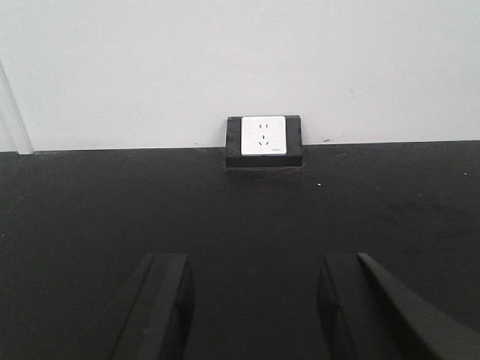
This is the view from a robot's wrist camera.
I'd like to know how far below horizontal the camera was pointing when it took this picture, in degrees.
32

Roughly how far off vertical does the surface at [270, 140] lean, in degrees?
57

